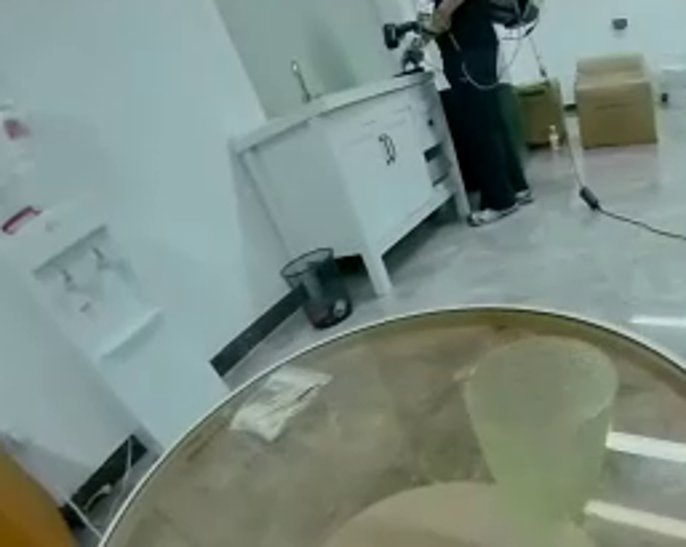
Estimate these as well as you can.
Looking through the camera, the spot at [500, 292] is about 142 cm away.
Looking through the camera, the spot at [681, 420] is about 24 cm away.
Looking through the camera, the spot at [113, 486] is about 125 cm away.
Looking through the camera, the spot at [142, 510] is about 38 cm away.
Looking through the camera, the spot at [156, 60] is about 157 cm away.
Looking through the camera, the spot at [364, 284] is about 196 cm away.
